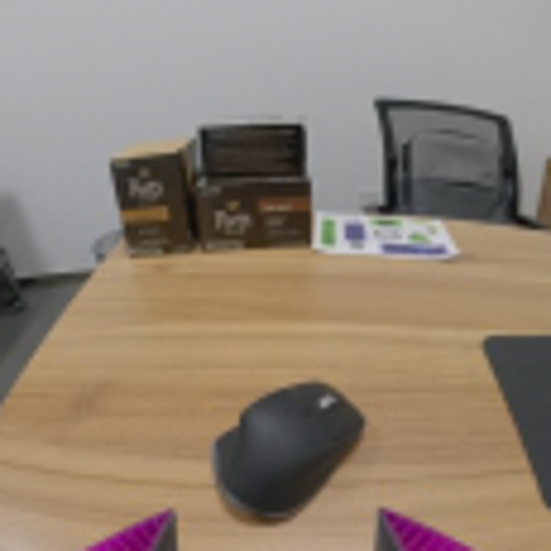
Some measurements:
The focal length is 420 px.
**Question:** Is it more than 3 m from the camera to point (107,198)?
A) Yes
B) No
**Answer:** B

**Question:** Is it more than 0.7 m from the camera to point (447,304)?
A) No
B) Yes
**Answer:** A

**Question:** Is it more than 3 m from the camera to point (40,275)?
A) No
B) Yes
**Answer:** A

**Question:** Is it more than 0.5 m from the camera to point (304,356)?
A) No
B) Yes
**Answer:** A

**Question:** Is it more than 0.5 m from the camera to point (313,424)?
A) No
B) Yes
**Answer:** A

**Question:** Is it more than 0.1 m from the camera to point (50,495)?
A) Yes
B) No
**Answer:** A

